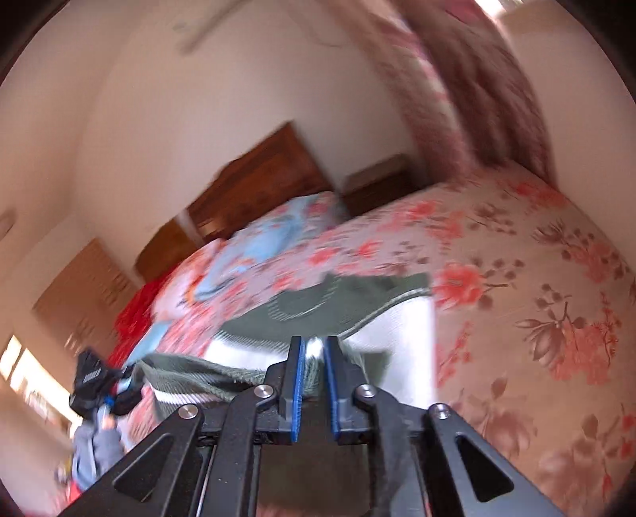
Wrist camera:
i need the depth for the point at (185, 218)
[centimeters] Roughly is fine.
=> 224
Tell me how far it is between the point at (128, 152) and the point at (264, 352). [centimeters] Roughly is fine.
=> 291
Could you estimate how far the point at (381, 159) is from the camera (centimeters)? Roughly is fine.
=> 150
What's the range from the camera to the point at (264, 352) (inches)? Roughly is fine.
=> 13
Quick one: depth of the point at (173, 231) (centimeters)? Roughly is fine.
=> 237
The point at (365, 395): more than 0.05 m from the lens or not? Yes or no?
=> yes
